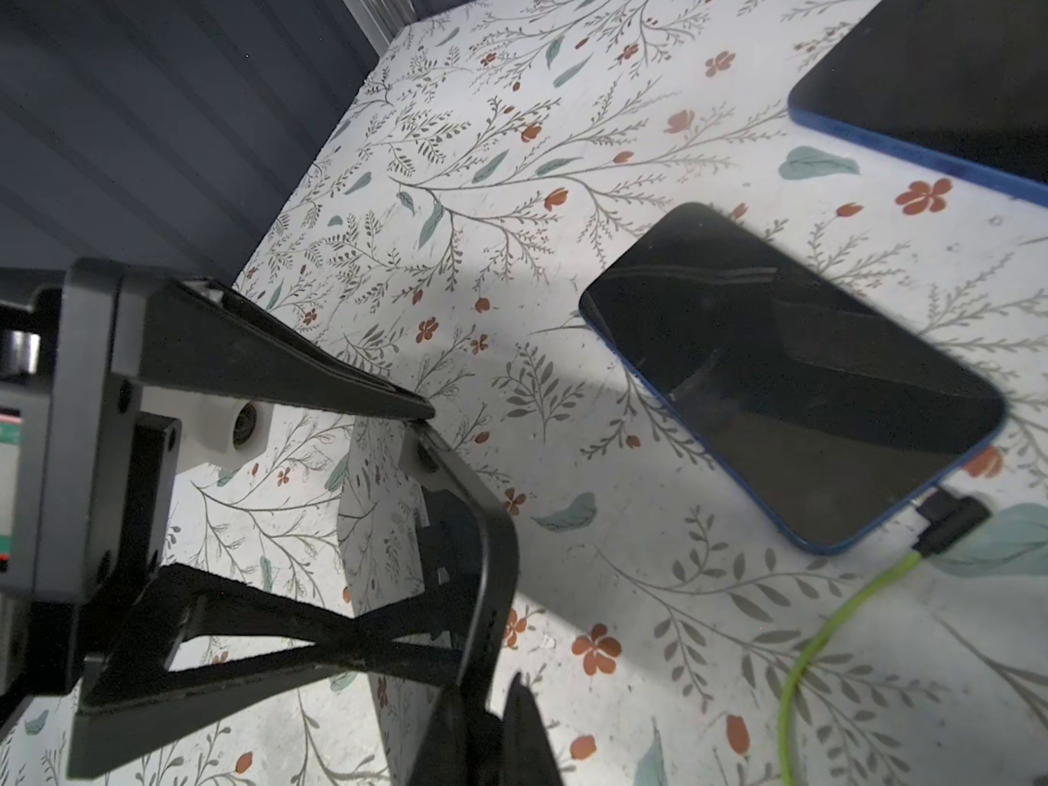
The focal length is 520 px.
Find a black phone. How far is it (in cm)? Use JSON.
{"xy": [827, 406], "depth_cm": 17.6}
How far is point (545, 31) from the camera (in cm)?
40.3
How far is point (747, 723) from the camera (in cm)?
15.4
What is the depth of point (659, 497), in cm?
19.8
